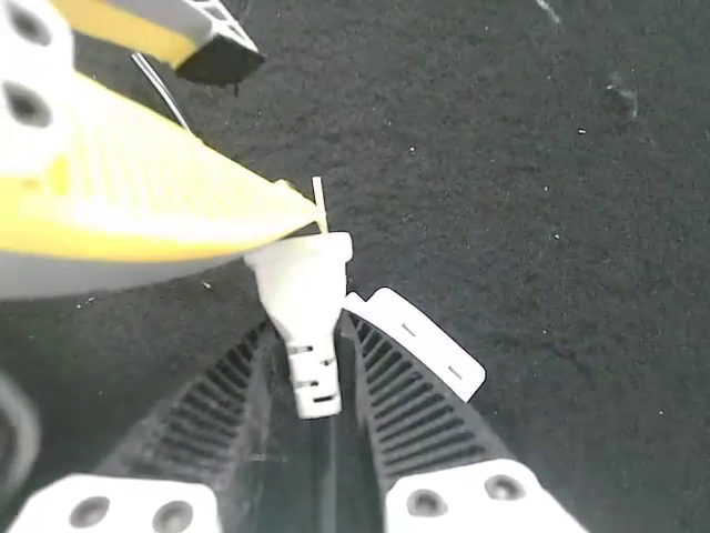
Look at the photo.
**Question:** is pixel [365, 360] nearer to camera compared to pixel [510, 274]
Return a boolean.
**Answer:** True

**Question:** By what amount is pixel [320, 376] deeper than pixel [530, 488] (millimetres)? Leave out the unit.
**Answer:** 38

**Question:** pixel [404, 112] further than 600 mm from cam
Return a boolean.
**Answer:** False

